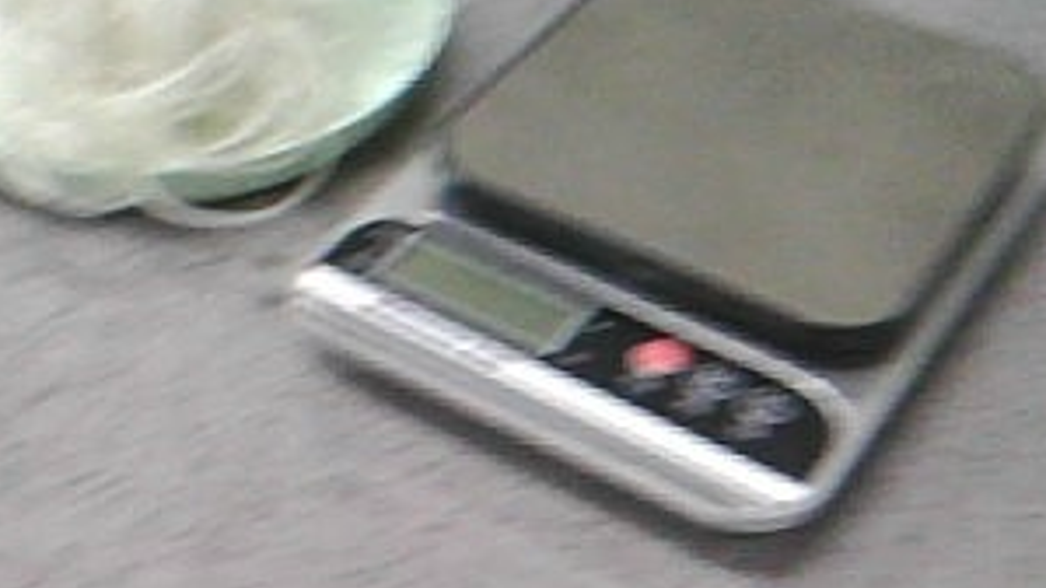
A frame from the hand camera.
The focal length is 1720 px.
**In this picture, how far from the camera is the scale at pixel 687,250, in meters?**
around 0.436 meters

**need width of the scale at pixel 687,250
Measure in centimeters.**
around 14.4 centimeters

